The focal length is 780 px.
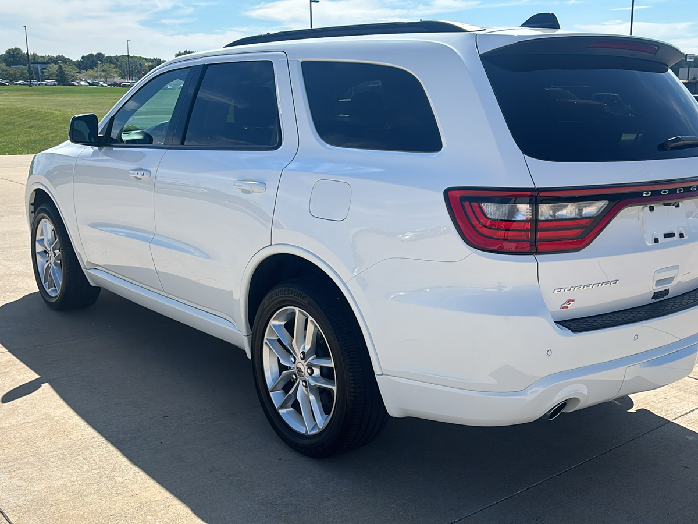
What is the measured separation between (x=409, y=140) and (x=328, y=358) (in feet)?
3.46

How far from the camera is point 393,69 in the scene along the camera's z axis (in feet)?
10.6

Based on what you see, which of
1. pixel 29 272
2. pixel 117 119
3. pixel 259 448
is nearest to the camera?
pixel 259 448

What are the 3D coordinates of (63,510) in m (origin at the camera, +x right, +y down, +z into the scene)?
(-1.13, 0.98, 3.14)

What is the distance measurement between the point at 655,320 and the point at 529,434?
108 centimetres

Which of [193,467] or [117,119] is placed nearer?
[193,467]

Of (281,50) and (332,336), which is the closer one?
(332,336)

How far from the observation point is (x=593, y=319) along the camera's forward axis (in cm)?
289

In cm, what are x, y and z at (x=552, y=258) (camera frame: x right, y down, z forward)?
(72, -1, 275)

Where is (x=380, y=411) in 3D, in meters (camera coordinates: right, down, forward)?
(0.13, 0.64, 3.35)

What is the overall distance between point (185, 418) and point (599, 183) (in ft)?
7.86

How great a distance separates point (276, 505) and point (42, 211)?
3522mm

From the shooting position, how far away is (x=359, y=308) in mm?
3140

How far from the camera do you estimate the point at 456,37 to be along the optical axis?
121 inches

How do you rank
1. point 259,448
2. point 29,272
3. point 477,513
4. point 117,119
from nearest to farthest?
point 477,513 → point 259,448 → point 117,119 → point 29,272

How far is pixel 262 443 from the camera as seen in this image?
3761mm

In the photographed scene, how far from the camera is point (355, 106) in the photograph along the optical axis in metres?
3.39

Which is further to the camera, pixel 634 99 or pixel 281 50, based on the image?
pixel 281 50

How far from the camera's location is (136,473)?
11.3 feet

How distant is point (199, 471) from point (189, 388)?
3.36 ft

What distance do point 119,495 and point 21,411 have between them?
1.10 m

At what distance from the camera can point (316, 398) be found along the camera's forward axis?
11.8ft

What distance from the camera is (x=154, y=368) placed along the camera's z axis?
4750 millimetres
